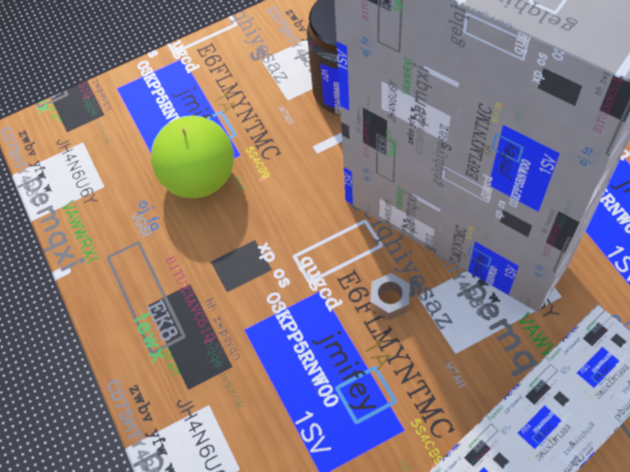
Let me know the depth of the box at 493,123.
1) 96.6 centimeters 2) 316.2 centimeters 3) 174.8 centimeters 4) 53.4 centimeters
Answer: 4
In the actual world, the box at 493,123 is how far from the surface at 529,368?
1) 23.8 centimeters 2) 11.3 centimeters
Answer: 1
distance from the nut at 391,285 to the surface at 493,277?
1) 13.0 centimeters 2) 3.7 centimeters 3) 5.6 centimeters 4) 8.5 centimeters
Answer: 4
Range to the surface at 529,368?
1) 67.8 centimeters 2) 35.5 centimeters
Answer: 1
